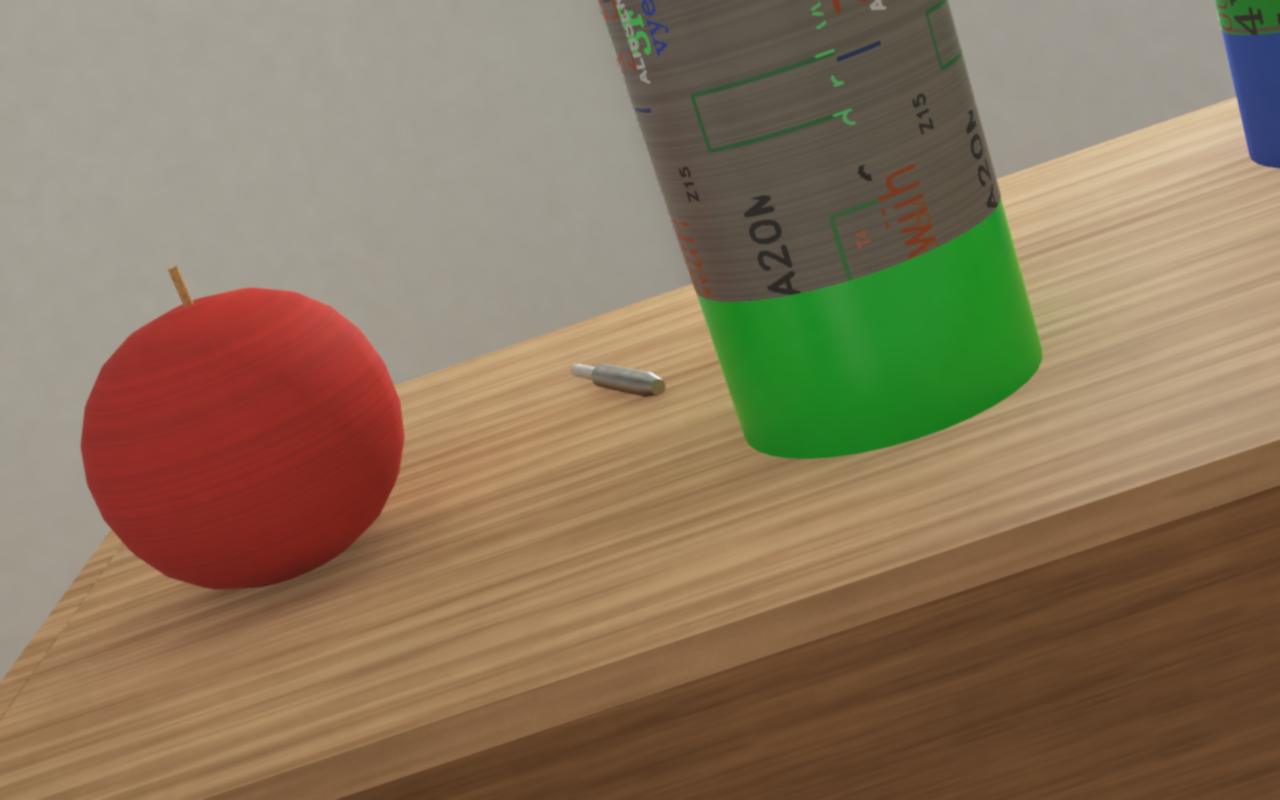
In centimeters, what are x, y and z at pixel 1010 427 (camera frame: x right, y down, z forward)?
(8.1, 0.6, 34.8)

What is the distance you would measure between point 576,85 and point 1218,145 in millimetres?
4608

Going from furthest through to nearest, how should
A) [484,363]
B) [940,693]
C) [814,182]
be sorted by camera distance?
[940,693], [484,363], [814,182]

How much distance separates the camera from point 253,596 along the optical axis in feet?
1.342

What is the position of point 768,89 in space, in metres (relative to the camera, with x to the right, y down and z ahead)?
(0.027, -0.066, 0.337)

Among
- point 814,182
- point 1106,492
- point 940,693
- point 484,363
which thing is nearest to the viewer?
point 1106,492

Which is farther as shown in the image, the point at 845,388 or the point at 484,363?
the point at 484,363

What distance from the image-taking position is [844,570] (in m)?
0.309

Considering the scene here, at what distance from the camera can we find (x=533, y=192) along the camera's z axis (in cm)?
489.2

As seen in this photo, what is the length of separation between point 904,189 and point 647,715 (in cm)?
31.9

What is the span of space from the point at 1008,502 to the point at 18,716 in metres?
0.240

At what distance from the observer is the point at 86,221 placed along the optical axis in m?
3.944

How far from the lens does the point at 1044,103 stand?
13.524 ft

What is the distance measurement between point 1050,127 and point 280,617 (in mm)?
3999

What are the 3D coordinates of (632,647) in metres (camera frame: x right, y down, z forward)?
(-0.001, 0.048, 0.308)

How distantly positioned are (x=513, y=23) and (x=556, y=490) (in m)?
4.600

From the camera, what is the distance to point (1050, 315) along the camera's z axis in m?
0.409

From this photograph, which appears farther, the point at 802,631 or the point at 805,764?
the point at 805,764

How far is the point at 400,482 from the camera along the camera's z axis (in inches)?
18.10

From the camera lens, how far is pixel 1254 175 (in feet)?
1.524

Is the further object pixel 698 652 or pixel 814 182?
pixel 814 182

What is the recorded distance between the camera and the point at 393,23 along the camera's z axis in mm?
4552

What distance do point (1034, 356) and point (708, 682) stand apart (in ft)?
0.888
